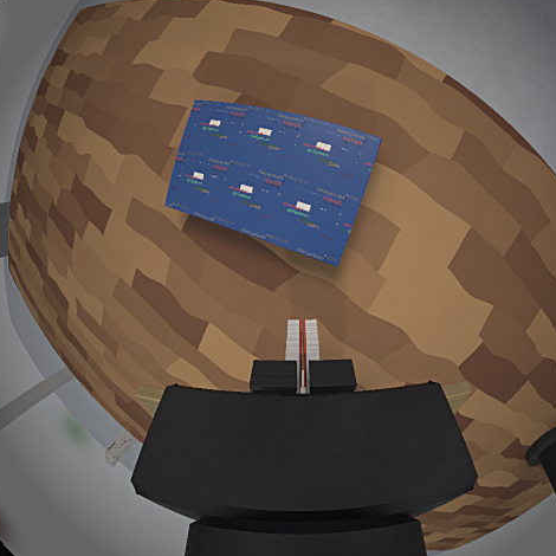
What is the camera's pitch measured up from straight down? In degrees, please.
around 22°
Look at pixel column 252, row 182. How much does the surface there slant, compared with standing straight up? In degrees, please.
around 90°
